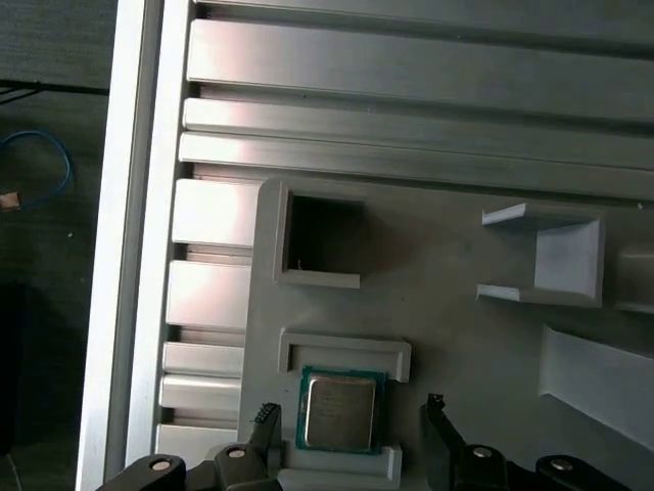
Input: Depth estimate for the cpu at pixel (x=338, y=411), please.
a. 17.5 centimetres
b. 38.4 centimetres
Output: a. 17.5 centimetres
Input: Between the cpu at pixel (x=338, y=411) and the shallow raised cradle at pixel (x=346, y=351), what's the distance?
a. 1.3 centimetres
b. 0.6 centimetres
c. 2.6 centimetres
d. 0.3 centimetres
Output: c. 2.6 centimetres
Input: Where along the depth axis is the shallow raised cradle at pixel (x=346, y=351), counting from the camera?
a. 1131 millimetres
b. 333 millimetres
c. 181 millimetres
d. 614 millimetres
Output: c. 181 millimetres
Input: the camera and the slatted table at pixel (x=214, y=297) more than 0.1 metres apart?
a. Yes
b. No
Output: a. Yes
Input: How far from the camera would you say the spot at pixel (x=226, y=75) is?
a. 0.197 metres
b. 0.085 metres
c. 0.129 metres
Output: a. 0.197 metres
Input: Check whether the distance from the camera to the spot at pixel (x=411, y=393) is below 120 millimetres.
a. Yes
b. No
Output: b. No
